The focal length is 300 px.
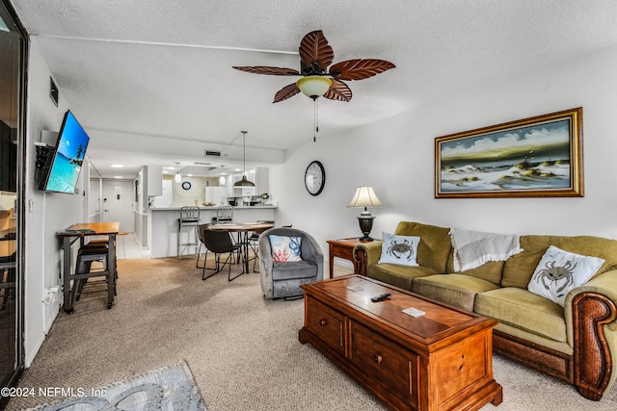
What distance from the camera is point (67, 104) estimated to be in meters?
3.61

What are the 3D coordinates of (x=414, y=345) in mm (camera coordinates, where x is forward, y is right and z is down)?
(1475, 520, 688)

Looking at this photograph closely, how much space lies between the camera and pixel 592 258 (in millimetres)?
2088

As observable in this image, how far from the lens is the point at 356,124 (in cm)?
475

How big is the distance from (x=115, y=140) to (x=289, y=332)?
465 centimetres

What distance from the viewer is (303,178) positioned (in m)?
6.34

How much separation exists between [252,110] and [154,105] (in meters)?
1.22

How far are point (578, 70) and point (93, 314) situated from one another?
5.06 metres

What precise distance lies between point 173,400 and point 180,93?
3.03 meters

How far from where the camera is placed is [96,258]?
3266 mm

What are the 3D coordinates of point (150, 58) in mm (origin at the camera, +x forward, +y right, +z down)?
(2604, -1370, -1282)

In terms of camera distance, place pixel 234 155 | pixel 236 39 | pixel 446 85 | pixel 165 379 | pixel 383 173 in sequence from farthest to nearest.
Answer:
pixel 234 155
pixel 383 173
pixel 446 85
pixel 236 39
pixel 165 379

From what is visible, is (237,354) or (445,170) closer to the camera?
(237,354)

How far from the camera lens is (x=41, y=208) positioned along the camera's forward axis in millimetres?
2436

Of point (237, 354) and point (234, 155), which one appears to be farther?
point (234, 155)

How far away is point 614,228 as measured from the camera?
2.39 meters

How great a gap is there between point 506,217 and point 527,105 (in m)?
1.11

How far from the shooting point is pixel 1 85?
5.62 feet

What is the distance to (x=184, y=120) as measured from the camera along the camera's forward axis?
453cm

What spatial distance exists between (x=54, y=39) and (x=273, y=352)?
2.92 meters

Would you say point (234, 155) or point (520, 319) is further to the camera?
point (234, 155)

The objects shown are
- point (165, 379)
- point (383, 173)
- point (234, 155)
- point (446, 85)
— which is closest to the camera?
point (165, 379)

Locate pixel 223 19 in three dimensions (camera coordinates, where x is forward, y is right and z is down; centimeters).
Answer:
(205, -59, -128)
